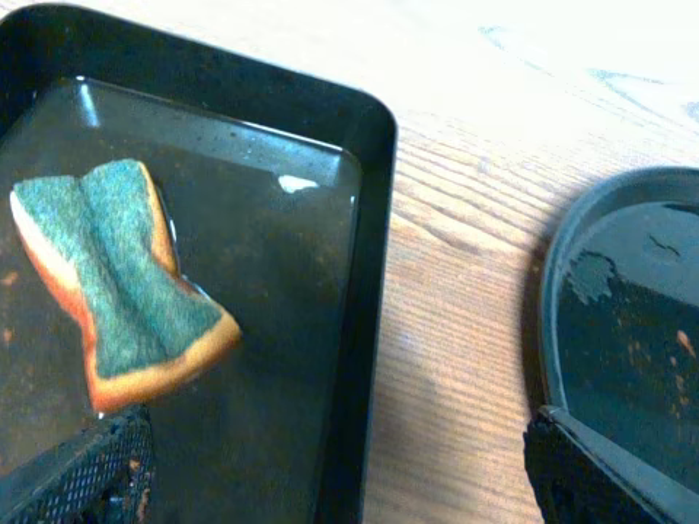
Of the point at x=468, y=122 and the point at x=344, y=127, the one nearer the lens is the point at x=344, y=127.
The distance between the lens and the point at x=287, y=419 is 18.5 cm.
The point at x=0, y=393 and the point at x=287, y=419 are 10.3 cm apart.
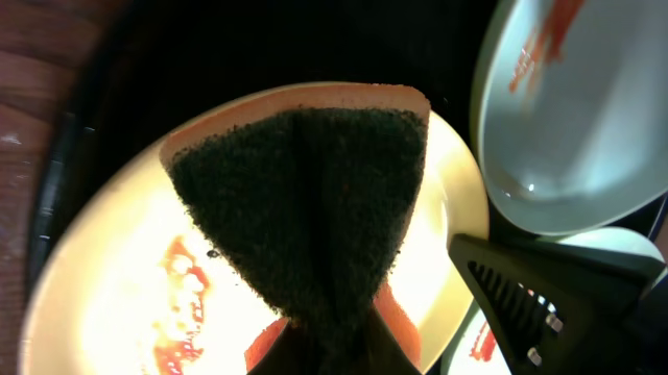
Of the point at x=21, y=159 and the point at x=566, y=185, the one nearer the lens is the point at x=21, y=159.
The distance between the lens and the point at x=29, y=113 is 9.9 cm.
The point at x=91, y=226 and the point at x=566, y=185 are 22.7 cm apart.
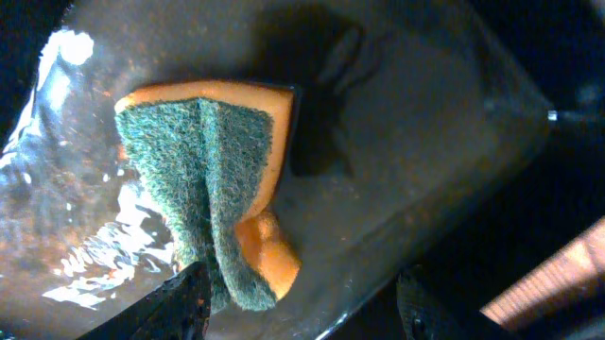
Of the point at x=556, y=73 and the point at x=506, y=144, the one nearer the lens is the point at x=556, y=73.
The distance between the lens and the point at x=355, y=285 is 16.3 cm.
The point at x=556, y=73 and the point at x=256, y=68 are 10.9 cm apart.
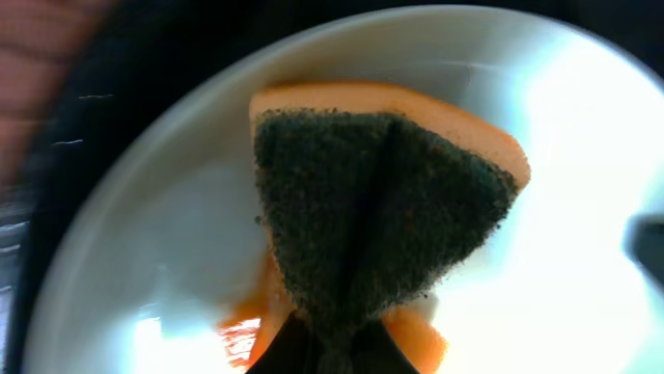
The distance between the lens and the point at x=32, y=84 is 7.7 cm.
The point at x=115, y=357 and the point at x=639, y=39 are 17.4 cm apart.
